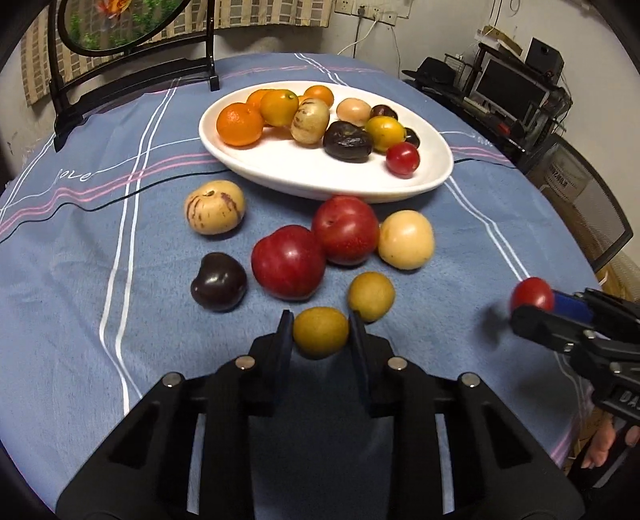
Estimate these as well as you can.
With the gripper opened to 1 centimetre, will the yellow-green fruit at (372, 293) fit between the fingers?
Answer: no
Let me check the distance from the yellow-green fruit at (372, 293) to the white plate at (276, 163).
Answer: approx. 13.8 centimetres
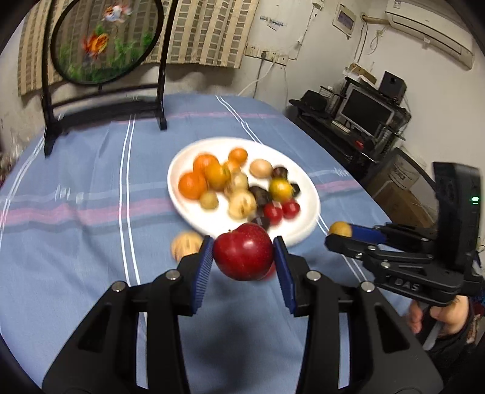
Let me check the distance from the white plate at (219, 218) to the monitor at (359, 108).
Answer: approx. 149.7 centimetres
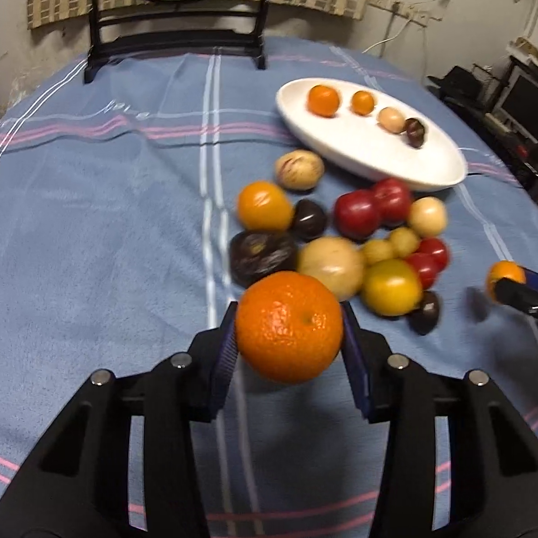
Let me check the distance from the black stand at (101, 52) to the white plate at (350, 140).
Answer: approx. 50.4 centimetres
